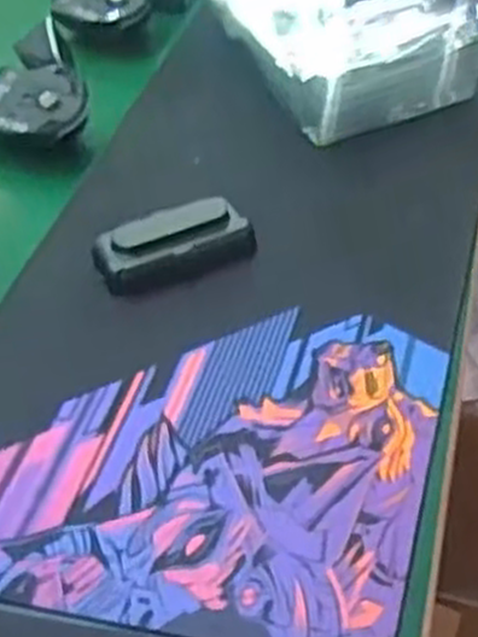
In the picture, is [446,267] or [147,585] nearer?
[147,585]

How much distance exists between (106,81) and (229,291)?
306 millimetres

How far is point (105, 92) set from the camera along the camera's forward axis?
86.5 centimetres

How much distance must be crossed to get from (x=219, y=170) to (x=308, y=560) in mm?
367

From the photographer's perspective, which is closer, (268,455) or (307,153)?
(268,455)

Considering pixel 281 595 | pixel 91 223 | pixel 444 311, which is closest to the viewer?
pixel 281 595

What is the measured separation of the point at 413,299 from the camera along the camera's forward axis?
0.625 metres

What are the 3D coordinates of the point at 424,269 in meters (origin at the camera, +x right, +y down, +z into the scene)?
(0.127, -0.033, 0.648)

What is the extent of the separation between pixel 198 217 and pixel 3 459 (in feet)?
0.718

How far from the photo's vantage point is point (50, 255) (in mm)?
658

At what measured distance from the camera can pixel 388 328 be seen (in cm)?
60.4

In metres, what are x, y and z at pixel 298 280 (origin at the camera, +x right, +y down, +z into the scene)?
(0.041, -0.025, 0.654)

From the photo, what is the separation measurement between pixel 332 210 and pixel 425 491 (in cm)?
26.9

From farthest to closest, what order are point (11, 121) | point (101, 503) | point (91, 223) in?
point (11, 121), point (91, 223), point (101, 503)

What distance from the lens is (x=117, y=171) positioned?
74.4cm

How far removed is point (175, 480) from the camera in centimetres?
52.9

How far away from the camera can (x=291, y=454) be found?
0.537 metres

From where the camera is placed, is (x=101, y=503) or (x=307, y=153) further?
(x=307, y=153)

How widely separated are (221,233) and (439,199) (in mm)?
169

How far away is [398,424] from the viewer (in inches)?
21.52

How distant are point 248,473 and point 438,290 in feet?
0.637

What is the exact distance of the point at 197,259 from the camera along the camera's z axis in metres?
0.659

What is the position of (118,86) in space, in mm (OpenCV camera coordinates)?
(-102, -198, 873)
